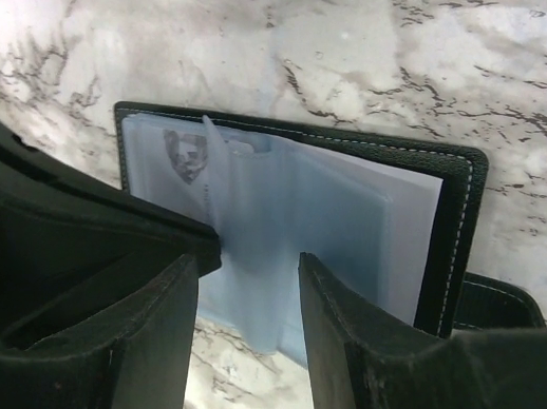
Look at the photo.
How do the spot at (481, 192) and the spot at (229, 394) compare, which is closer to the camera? spot at (481, 192)
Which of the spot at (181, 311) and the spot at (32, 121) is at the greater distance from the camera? spot at (32, 121)
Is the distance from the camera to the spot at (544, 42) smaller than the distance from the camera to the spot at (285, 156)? yes
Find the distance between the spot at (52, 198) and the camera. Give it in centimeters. 12.2
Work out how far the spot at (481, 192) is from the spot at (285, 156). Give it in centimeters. 6.4
